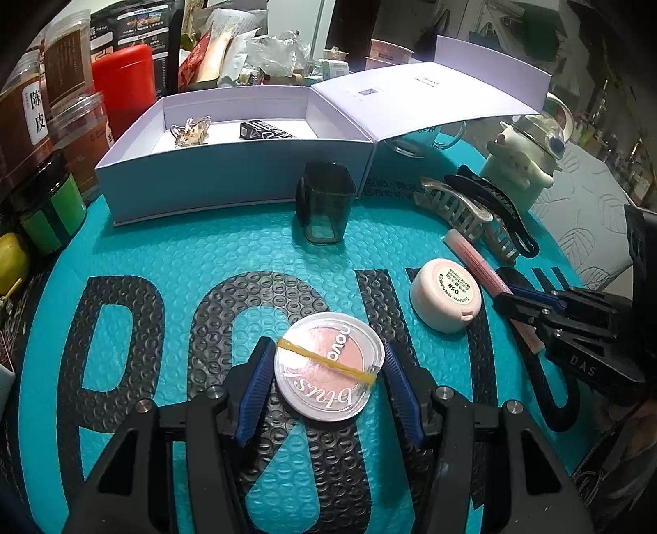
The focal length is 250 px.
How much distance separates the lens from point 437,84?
21.8 centimetres

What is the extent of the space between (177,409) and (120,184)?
16.6cm

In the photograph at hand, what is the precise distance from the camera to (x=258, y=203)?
7.61 inches

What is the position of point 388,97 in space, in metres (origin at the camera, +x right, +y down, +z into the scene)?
(0.065, -0.193, 0.213)

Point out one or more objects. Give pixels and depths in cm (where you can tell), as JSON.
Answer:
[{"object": "open white box", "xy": [230, 181], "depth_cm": 16.8}, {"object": "pink round compact", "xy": [446, 294], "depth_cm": 14.1}, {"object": "small clear hair clip", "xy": [191, 132]}, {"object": "round blush compact", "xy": [329, 366], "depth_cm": 11.1}, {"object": "teal bubble mat", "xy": [185, 255], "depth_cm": 15.2}, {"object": "dark square cup", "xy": [327, 203], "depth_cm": 14.9}]

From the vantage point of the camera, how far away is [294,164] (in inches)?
6.86

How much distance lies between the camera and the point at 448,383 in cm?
12.8

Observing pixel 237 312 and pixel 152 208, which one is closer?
pixel 237 312

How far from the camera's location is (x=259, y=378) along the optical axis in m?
0.091

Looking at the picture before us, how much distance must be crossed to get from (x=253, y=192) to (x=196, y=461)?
180 millimetres

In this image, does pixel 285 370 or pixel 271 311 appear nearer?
pixel 285 370

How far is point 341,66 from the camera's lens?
37.3 cm

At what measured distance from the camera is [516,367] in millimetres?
141

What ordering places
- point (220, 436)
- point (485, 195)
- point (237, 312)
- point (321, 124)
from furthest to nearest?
point (321, 124) > point (485, 195) > point (237, 312) > point (220, 436)

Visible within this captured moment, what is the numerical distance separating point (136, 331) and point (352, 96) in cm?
30.0

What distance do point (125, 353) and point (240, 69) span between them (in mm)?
465

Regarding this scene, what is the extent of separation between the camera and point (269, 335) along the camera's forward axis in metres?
0.130

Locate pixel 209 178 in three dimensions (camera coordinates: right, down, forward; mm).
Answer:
(-86, -73, 160)
